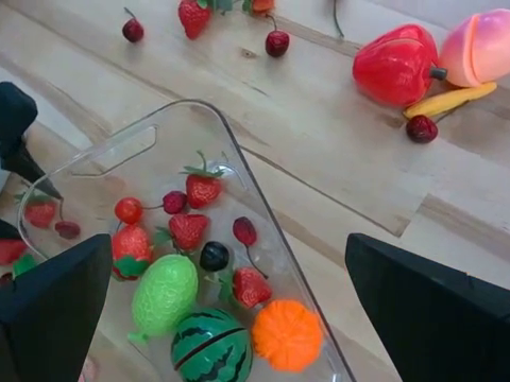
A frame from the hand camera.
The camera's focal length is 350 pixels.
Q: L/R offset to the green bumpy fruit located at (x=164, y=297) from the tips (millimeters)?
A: Left: 44 mm.
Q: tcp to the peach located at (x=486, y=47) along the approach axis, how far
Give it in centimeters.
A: 17.1 cm.
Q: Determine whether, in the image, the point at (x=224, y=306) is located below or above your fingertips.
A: Below.
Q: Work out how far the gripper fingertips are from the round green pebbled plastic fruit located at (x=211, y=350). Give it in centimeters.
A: 16.1 cm.
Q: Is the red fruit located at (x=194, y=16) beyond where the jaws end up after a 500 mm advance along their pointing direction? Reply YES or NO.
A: NO.
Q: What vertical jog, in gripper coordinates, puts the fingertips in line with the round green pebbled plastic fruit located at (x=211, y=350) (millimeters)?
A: Down: 135 mm.
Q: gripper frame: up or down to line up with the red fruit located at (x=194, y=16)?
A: Up.
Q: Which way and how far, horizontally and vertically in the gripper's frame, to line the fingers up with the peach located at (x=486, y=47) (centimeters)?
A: Right: 19.1 cm / up: 6.4 cm.
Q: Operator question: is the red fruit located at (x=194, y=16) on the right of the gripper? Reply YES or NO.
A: NO.
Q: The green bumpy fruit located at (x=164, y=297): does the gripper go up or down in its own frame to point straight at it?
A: Down.
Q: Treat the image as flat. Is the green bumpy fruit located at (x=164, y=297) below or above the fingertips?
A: Below.
